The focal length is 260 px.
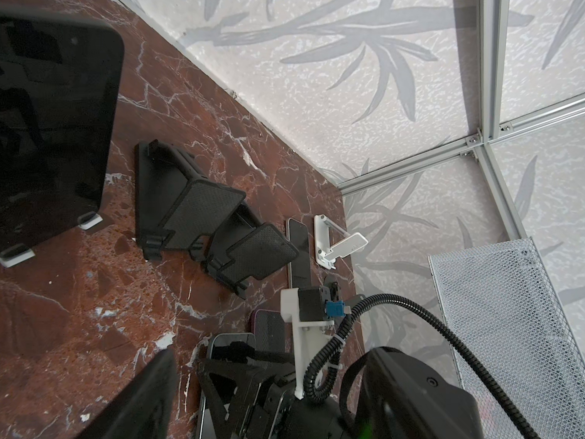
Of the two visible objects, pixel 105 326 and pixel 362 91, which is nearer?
pixel 105 326

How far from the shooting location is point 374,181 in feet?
2.685

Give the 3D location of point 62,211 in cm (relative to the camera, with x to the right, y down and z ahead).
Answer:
(-16.9, -0.5, 17.6)

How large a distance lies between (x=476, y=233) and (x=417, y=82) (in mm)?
373

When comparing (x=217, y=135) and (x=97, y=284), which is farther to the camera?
(x=217, y=135)

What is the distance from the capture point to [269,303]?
410mm

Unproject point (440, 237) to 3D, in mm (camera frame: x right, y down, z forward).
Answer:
(380, 44, 709)

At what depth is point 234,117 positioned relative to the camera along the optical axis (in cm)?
44.6

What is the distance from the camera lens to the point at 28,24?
95mm

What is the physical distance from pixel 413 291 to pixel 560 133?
0.463 metres

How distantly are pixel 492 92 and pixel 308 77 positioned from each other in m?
0.354

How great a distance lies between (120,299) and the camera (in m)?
0.229

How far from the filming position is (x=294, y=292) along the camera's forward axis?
263 mm

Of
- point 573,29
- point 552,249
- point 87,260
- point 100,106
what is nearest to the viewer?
point 100,106

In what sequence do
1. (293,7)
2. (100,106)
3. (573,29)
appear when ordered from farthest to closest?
(573,29) > (293,7) > (100,106)

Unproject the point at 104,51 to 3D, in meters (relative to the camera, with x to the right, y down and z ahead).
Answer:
(-0.099, -0.083, 0.127)

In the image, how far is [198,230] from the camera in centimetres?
26.7

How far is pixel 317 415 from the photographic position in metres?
0.222

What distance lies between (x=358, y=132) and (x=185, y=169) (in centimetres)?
50.4

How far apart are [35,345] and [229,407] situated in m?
0.159

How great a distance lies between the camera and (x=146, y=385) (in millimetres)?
71

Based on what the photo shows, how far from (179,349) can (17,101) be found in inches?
9.38

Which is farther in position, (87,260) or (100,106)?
(87,260)
